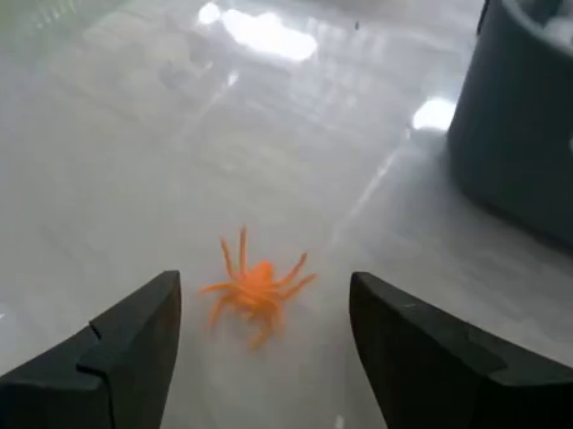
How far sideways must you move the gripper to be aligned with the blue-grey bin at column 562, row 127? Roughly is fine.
6 cm right.
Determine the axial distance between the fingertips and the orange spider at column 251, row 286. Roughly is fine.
Approx. 2 cm.
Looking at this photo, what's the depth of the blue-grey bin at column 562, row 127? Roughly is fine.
Approx. 9 cm.
